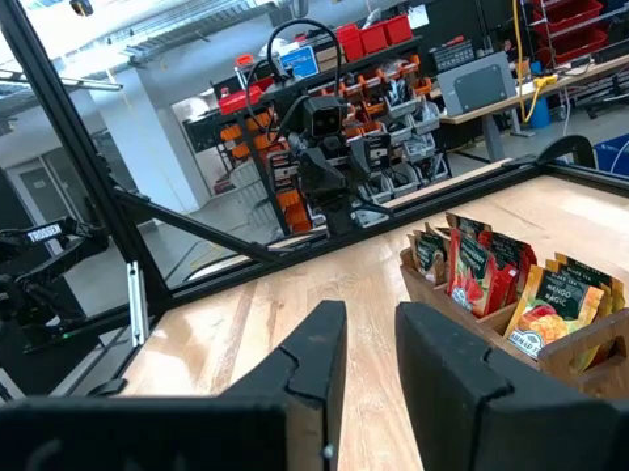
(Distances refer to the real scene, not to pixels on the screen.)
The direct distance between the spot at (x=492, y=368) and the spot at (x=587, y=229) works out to 0.518 m.
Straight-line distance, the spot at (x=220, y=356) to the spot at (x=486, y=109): 2.047 m.
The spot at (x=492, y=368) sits 0.066 m from the camera.
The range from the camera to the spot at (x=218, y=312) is 0.664 m.
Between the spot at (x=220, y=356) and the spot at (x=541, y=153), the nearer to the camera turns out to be the spot at (x=220, y=356).
